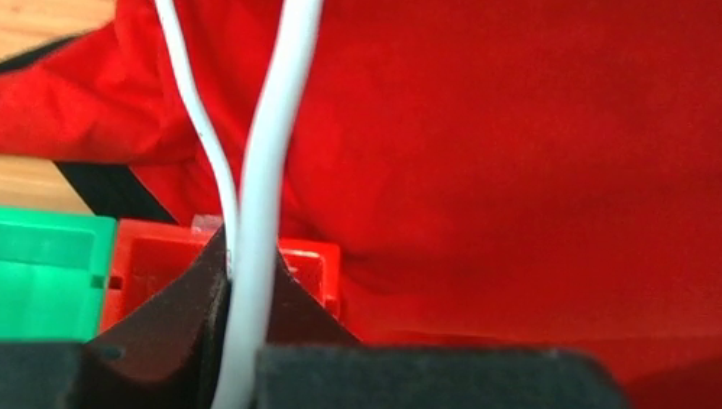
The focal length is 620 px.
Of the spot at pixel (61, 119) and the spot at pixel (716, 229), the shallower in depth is the spot at pixel (716, 229).
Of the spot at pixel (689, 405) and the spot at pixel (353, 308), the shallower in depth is the spot at pixel (689, 405).
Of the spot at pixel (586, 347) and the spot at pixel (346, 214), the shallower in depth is the spot at pixel (586, 347).
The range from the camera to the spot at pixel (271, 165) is 7.6 centimeters.
